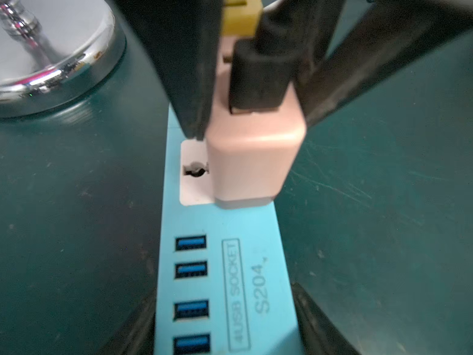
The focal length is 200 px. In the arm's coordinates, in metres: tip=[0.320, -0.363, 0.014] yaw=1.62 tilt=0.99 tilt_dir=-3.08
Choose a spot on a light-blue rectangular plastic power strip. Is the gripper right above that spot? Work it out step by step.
Light-blue rectangular plastic power strip: at (223, 285)
Spot straight below the gripper: (228, 294)
Gap right in the picture ≈ -0.002 m
Gap up in the picture ≈ 0.002 m
Picture right, in the arm's axes = (cos(yaw), sin(yaw)) = (cos(1.62), sin(1.62)) = (-0.049, 0.999)
Picture up, in the arm's axes = (-sin(yaw), cos(yaw)) = (-0.999, -0.049)
Move = gap right × picture right + gap up × picture up = -0.002 × (-0.049, 0.999) + 0.002 × (-0.999, -0.049) = (-0.002, -0.002) m
Target = tip + move = (0.320, -0.363) + (-0.002, -0.002) = (0.318, -0.365) m
Distance to move = √((-0.002)² + (-0.002)²) = 0.003 m
Lined up (within 0.02 m)? 0.003 < 0.02, so yes
